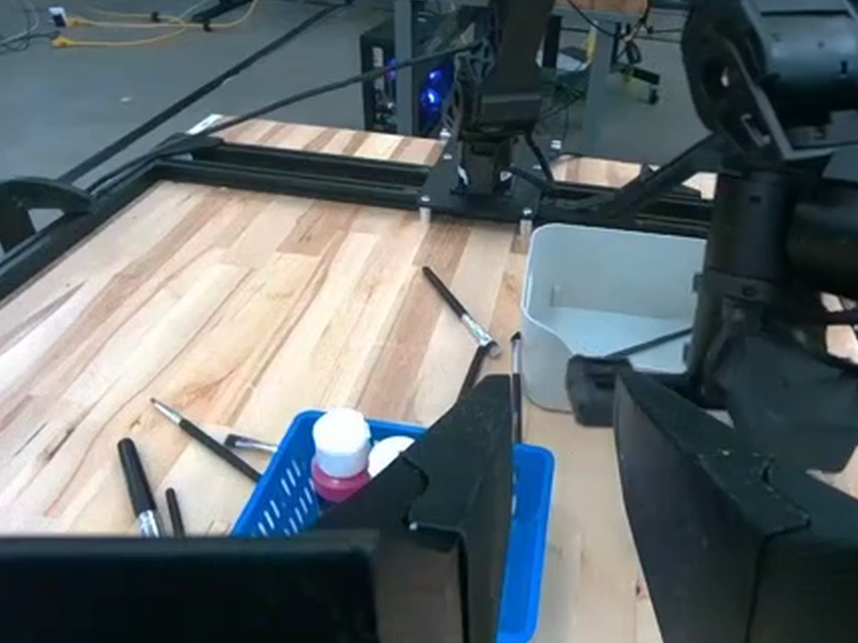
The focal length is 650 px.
gripper aperture needed for the white cap located at (x=340, y=431)? Reply in plain English. About 1.0 inches.
Give me the depth of the white cap located at (x=340, y=431). Reply in plain English. It's 12.5 inches away.
